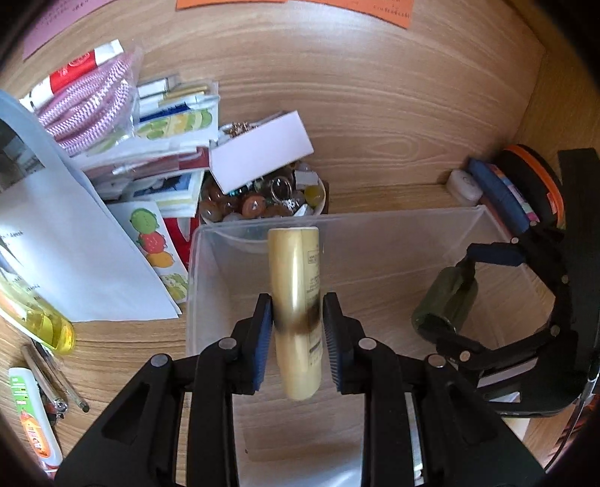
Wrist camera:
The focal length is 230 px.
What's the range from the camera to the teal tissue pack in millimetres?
I can't find the teal tissue pack in this picture.
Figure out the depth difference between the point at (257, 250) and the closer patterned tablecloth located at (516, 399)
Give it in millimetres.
I can't answer that: there isn't a patterned tablecloth in the photo.
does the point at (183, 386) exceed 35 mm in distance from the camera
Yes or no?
Yes.
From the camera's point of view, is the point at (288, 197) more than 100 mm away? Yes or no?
Yes.
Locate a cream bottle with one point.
(296, 300)
